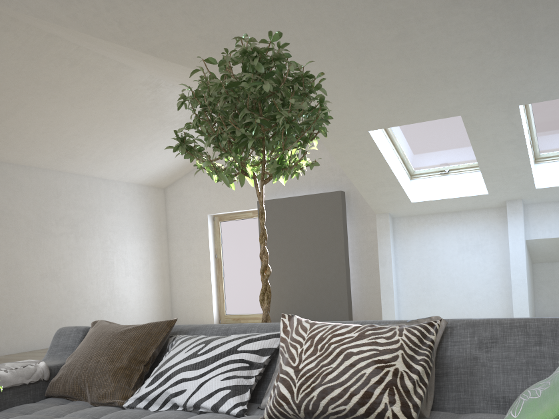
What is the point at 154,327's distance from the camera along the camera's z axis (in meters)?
2.42

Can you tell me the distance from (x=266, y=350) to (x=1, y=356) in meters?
7.28

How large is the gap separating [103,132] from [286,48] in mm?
4262

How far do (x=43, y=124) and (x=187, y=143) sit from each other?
6.21 m

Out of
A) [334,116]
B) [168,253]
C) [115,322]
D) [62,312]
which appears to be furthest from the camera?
[168,253]

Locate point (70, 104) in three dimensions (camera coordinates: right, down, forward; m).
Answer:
(-2.77, -1.38, 8.15)

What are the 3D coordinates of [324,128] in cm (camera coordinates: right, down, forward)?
(22, -40, 299)

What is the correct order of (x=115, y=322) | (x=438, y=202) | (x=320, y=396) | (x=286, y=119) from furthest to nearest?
1. (x=115, y=322)
2. (x=438, y=202)
3. (x=286, y=119)
4. (x=320, y=396)

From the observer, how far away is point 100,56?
7.49 m

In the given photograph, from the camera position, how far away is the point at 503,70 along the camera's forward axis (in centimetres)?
573

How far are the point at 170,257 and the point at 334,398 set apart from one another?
410 inches

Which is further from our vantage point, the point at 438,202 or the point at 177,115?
the point at 177,115

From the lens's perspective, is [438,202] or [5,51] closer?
[5,51]

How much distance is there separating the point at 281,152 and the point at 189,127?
63 cm

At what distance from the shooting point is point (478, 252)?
8.25 m

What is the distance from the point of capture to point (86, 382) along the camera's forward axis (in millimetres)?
2351

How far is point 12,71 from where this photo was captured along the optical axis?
281 inches

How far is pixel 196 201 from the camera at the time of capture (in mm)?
11609

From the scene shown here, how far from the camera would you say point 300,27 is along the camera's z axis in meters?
5.58

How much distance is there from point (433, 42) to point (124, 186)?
22.9 feet

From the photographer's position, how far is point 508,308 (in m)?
8.00

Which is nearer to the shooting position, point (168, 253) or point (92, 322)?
point (92, 322)

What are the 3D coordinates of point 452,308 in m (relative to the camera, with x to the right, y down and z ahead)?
(2.49, 1.41, 8.35)
